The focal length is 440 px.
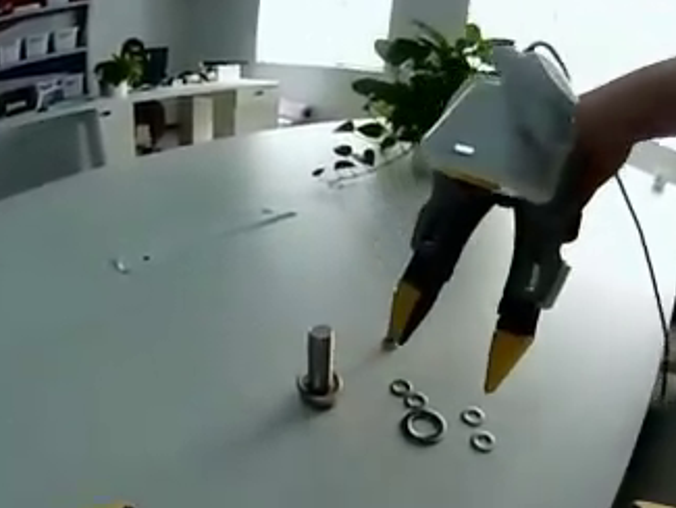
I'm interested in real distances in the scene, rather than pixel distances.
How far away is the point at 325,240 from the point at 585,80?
231.3 centimetres

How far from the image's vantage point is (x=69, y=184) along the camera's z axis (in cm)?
90.1

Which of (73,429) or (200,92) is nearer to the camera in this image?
(73,429)

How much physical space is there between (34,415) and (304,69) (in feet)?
12.411

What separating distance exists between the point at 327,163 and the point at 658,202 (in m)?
1.035

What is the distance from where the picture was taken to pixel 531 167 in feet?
0.647

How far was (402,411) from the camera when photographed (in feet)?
1.099

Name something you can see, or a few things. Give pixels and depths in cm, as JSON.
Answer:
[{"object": "large steel bolt", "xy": [319, 367], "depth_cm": 32.3}]

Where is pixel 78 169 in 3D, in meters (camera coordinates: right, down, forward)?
(-0.672, -0.241, 0.989)

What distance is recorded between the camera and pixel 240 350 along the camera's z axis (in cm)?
39.5

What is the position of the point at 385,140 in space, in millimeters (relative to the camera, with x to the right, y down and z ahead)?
(96, -238, 894)

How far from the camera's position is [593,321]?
47.0 centimetres

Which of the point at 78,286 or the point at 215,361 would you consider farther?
the point at 78,286

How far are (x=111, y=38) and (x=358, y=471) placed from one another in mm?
5515

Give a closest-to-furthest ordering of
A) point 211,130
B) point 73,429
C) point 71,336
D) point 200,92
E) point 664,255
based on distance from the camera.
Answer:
point 73,429
point 71,336
point 664,255
point 200,92
point 211,130

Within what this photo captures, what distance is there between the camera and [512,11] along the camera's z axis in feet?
7.528

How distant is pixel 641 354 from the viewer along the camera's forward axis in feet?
1.355

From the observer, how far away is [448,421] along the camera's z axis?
326 mm
